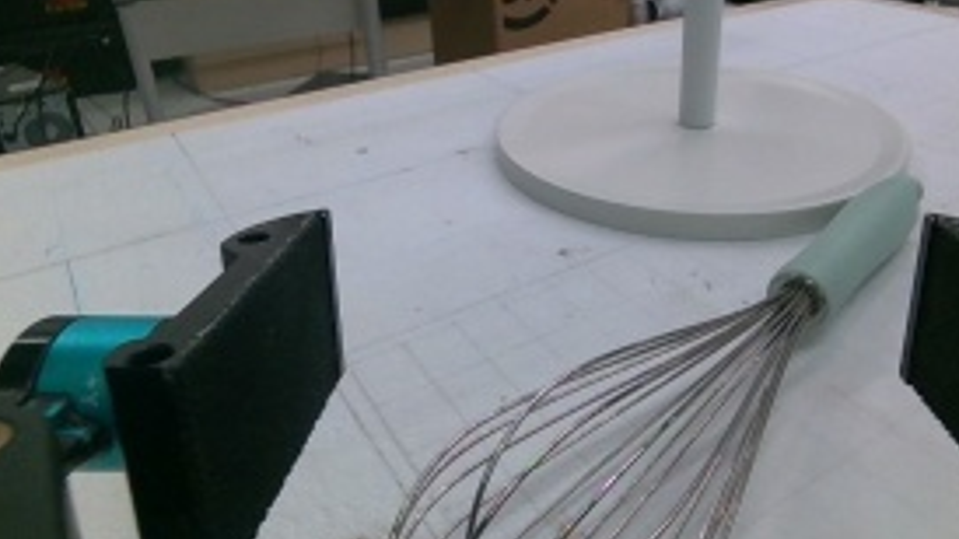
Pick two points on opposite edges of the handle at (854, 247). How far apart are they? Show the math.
Actual size ~ 2.2 cm
Edges: (830, 222), (873, 267)
Apparent size = sqrt((873 - 830)**2 + (267 - 222)**2) = 62 px
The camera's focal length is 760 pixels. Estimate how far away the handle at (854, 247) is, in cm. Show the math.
Depth = focal length * actual size / apparent size = 760 * 2.2 / 62 = 27.0 cm
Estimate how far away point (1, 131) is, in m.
1.51
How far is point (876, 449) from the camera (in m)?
0.21
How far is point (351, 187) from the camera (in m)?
0.37
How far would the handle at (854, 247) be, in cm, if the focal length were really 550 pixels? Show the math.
Depth = focal length * actual size / apparent size = 550 * 2.2 / 62 = 19.5 cm
